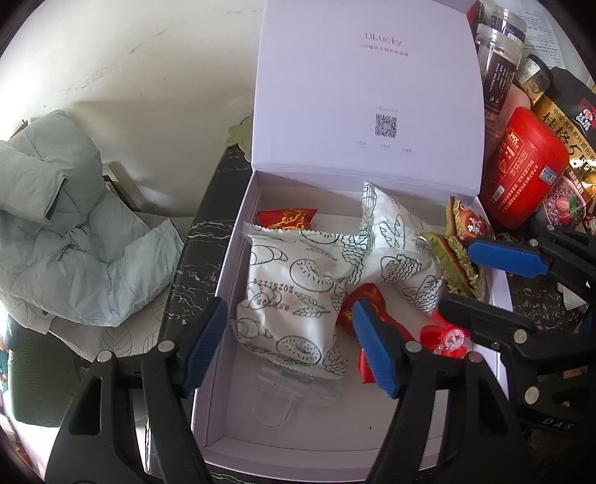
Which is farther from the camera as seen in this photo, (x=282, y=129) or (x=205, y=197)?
(x=205, y=197)

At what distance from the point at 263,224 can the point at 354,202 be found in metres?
0.087

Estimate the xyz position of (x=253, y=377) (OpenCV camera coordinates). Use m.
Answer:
(-0.029, 0.107, 0.150)

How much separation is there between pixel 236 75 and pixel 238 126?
103 millimetres

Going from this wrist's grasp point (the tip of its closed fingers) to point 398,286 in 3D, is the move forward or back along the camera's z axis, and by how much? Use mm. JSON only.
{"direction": "forward", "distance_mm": 38}

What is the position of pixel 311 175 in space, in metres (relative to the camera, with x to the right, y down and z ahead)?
(0.018, -0.054, 0.190)

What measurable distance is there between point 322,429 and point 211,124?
0.504m

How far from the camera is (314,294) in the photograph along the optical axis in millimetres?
132

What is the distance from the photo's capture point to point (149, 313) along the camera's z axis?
1.488ft

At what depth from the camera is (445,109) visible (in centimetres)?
14.8

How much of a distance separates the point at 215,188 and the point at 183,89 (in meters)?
0.260

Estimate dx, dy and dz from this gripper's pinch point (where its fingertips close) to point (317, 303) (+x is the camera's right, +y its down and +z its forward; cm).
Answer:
(1.6, 0.4, 0.1)

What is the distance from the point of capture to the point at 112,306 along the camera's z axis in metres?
0.394

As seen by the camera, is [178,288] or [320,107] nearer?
[320,107]

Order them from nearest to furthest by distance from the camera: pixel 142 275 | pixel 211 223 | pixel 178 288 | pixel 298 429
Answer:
pixel 298 429 < pixel 178 288 < pixel 211 223 < pixel 142 275

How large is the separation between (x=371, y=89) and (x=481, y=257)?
154 millimetres

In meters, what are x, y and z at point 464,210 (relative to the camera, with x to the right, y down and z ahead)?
(0.135, -0.022, 0.140)

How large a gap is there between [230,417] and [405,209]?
0.695 ft

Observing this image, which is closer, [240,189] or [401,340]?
[401,340]

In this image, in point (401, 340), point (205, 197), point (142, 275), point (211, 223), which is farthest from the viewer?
point (142, 275)

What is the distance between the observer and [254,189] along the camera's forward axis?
19.3 cm

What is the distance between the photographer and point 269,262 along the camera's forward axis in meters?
0.141

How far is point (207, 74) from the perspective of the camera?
311mm

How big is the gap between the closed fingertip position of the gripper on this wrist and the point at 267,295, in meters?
0.015

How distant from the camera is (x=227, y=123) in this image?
0.404 m

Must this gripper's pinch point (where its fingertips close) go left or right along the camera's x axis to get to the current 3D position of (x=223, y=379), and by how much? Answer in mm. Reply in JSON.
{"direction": "left", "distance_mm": 48}

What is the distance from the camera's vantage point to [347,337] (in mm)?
165
